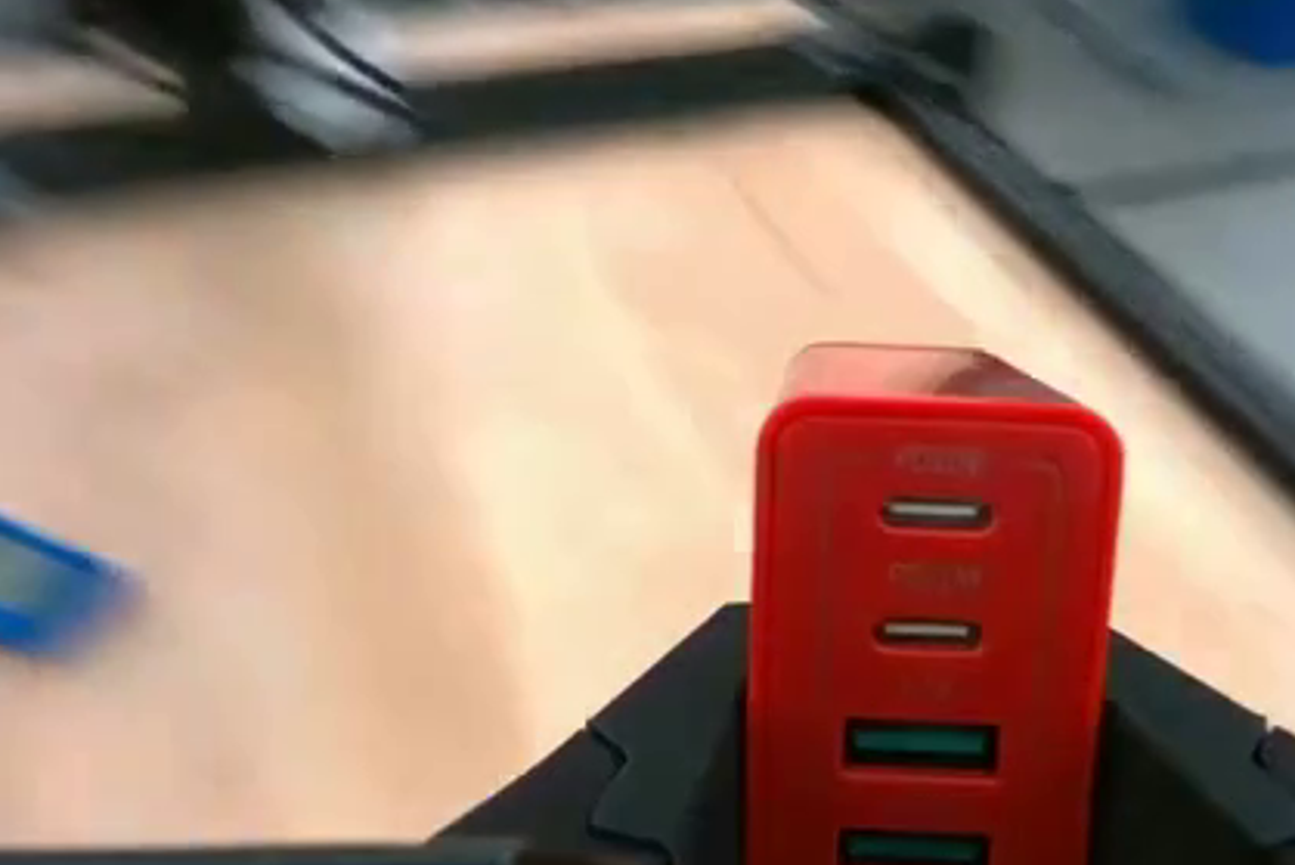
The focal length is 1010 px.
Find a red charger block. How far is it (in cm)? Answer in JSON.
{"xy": [940, 469], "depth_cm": 7.4}
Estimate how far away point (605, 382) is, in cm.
42.1
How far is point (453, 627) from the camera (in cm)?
32.9
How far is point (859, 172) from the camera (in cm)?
56.1
